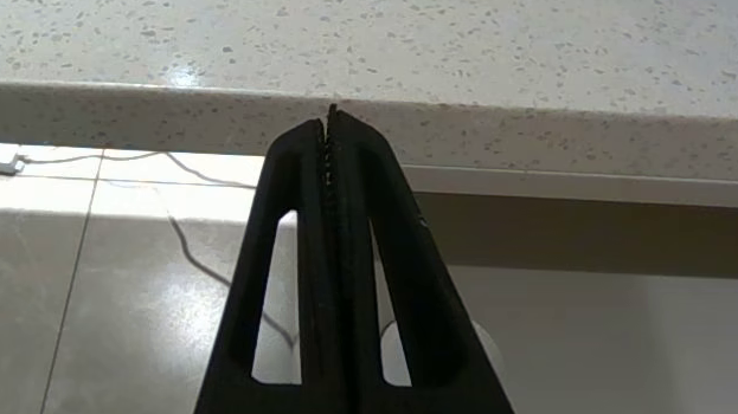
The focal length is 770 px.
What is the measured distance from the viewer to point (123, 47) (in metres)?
0.28

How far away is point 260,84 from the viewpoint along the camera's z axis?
0.28m

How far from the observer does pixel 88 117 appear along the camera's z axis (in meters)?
0.28

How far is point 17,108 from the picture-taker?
272 mm

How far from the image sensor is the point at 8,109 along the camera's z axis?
27.3 cm

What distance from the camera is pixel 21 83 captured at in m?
0.26

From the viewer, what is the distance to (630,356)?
740 millimetres

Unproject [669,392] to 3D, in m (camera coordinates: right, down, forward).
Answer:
(0.266, 0.165, 0.729)

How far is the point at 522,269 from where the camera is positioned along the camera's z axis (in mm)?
755

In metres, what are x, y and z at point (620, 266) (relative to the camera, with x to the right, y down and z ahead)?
(0.234, 0.055, 0.761)

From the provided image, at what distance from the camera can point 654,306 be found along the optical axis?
0.75 meters
